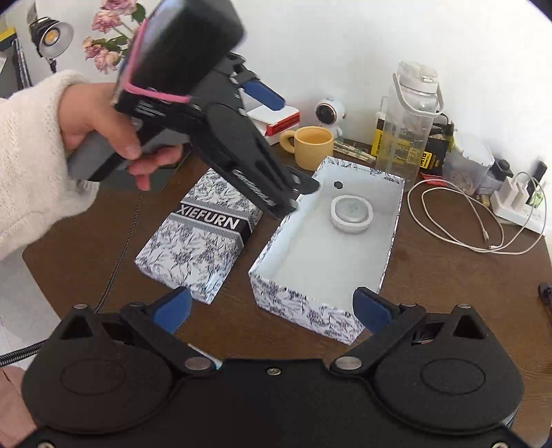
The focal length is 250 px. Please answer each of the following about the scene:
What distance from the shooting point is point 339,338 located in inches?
12.53

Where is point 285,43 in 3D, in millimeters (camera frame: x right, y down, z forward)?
(36, -484, 558)

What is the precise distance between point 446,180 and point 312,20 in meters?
0.526

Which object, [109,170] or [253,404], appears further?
[109,170]

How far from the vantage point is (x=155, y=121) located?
4.69 inches

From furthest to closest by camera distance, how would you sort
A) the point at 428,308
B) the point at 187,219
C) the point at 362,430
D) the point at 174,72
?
1. the point at 187,219
2. the point at 428,308
3. the point at 174,72
4. the point at 362,430

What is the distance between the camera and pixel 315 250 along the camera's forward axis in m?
0.433

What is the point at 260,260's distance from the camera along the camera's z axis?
1.051 ft

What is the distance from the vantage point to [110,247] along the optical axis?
18.59 inches

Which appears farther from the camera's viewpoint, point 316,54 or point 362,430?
point 316,54

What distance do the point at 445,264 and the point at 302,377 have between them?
0.466 metres

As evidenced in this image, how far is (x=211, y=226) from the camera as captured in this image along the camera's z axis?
44.0 cm

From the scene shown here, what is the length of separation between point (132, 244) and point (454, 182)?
0.764 m

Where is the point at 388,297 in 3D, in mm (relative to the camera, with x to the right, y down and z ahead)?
(185, 113, 365)

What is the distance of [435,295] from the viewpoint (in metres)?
0.356

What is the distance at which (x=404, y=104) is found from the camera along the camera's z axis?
36.2 cm

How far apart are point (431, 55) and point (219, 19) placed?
59.5cm

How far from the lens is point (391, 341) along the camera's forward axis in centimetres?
6.5

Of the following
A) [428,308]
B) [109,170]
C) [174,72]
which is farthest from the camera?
[428,308]

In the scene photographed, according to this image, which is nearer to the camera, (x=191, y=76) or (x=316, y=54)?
(x=191, y=76)

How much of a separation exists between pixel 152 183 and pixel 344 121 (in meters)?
0.539

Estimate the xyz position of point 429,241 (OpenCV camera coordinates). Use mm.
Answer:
(304, 29, 430)

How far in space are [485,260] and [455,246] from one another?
8.0cm
